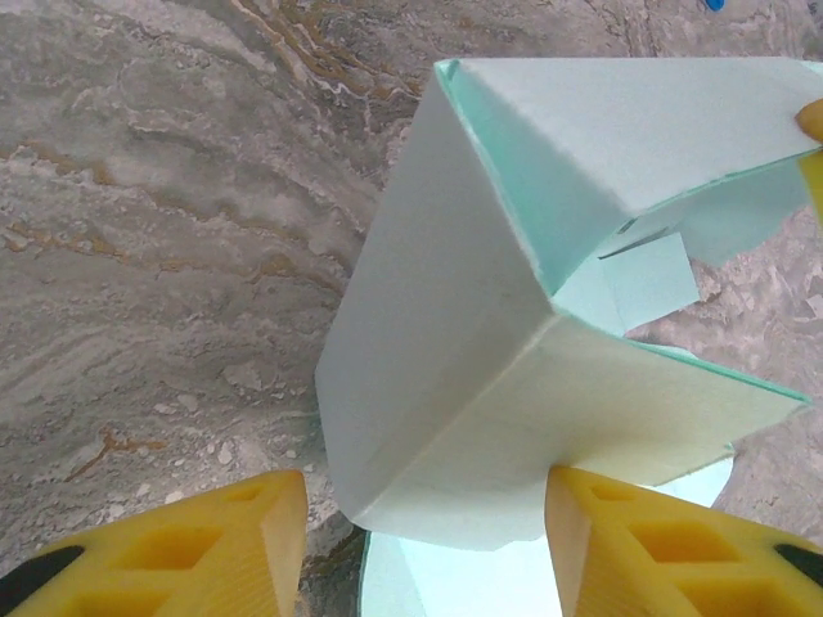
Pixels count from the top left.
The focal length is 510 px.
Determine whether the pale cyan thin-card paper box at (470, 375) is within 6 cm of the end-effector fingertips.
A. No B. Yes
Answer: B.
